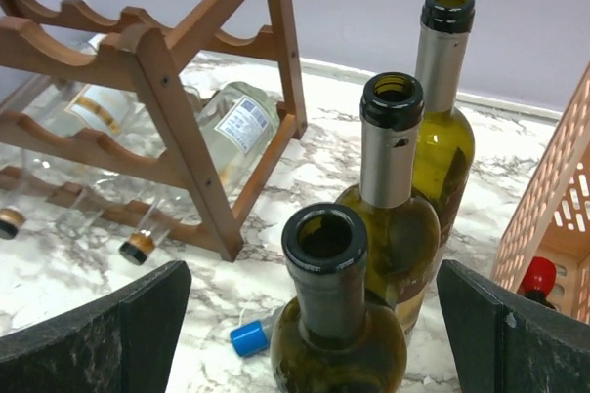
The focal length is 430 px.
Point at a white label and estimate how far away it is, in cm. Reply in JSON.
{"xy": [245, 123], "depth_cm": 50.2}
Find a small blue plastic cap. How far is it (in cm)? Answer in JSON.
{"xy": [248, 337], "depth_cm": 39.4}
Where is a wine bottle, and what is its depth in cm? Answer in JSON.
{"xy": [337, 344], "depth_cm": 18.8}
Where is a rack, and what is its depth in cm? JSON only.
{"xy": [147, 50], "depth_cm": 27.3}
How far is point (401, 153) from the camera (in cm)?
20.3
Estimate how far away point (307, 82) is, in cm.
66.5
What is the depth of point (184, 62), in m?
0.31
